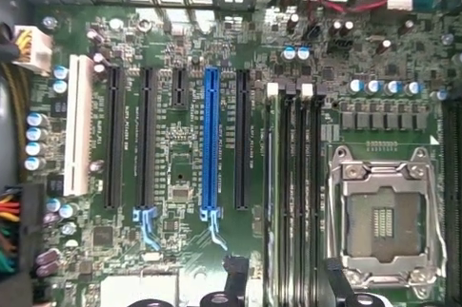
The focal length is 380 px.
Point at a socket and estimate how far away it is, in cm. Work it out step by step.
Position in the image: (381, 220)
Edge pixels: (384, 287), (387, 161)
Size in pixels = √((387 - 384)² + (287 - 161)²) = 126 px
Real size ≈ 8.4 cm
Distance = focal length × real size / size in pixels = 380 × 8.4 / 126 = 25.3 cm
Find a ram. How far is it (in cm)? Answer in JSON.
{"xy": [271, 183], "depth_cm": 24.8}
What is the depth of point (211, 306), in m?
0.099
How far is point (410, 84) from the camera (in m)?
0.255
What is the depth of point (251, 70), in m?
0.253
